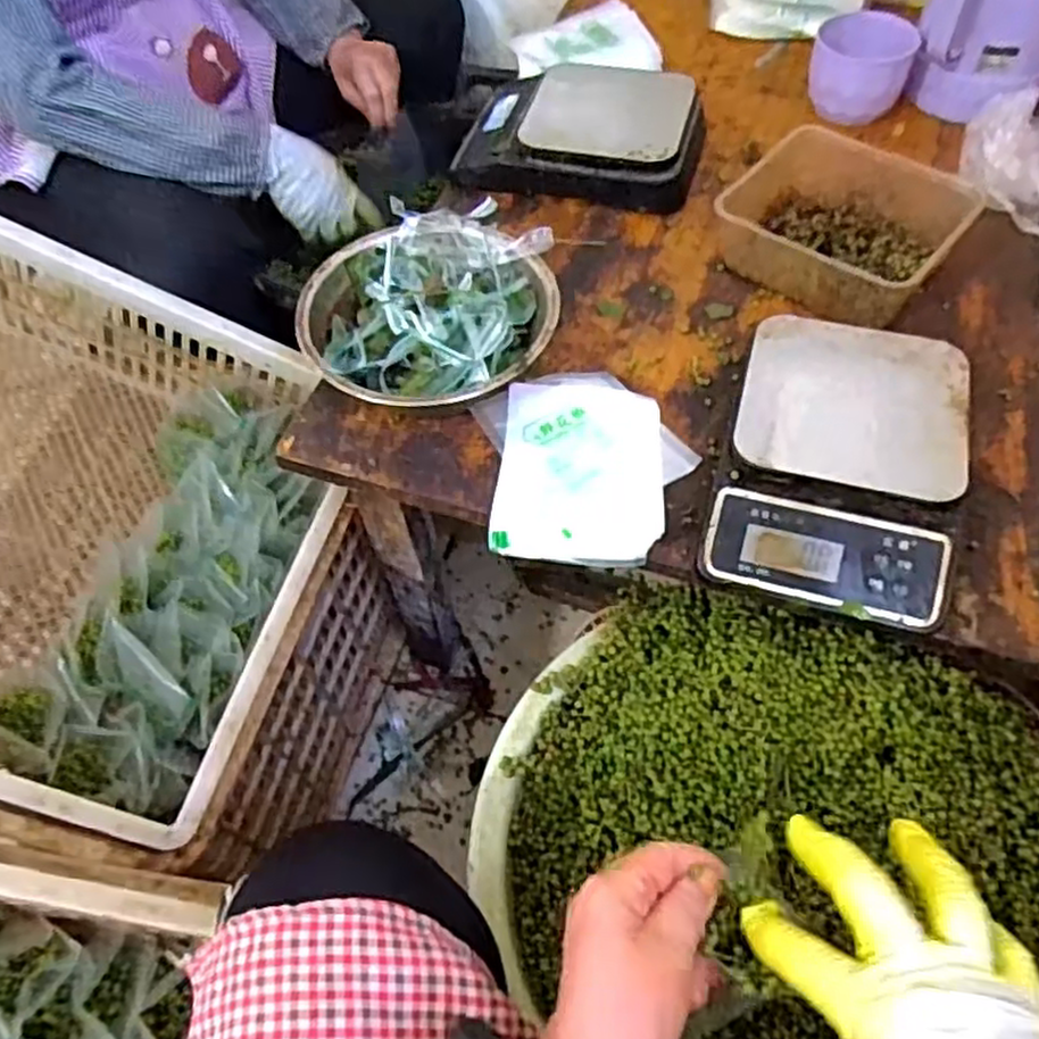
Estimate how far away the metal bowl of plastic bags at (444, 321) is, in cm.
63.3
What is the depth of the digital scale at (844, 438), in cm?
55.2
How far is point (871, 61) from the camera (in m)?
0.768
